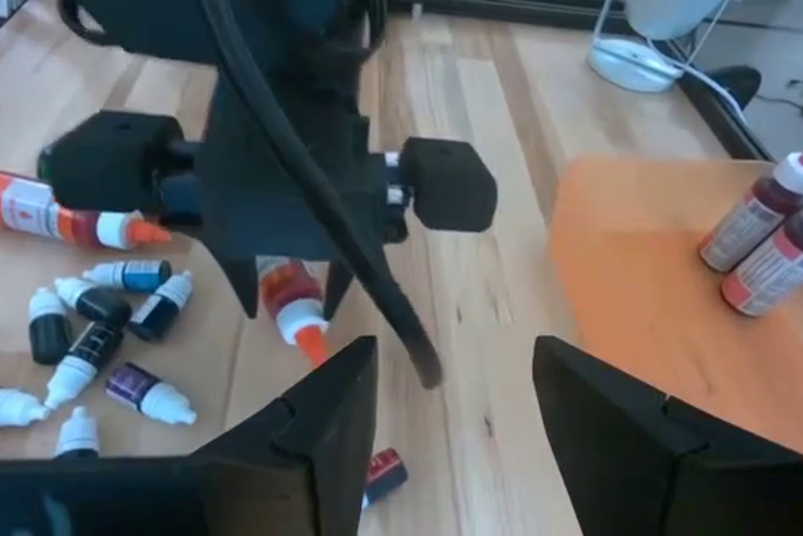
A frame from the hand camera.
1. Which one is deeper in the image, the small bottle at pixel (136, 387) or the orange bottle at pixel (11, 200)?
The orange bottle
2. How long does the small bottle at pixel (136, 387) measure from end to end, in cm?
4.9cm
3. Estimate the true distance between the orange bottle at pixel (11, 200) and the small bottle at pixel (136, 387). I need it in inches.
6.0in
